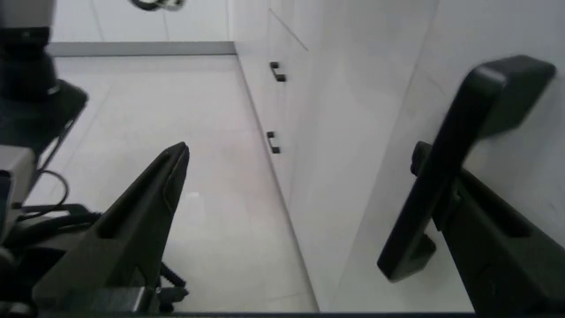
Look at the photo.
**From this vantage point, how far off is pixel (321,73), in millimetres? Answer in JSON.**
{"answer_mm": 478}

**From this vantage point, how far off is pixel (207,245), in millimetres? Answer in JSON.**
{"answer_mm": 793}

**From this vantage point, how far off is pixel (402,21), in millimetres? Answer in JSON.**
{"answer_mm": 278}

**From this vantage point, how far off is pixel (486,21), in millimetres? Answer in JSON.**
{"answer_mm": 185}

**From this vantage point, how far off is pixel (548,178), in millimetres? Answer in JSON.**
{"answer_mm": 152}

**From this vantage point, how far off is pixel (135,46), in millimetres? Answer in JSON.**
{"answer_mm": 1854}

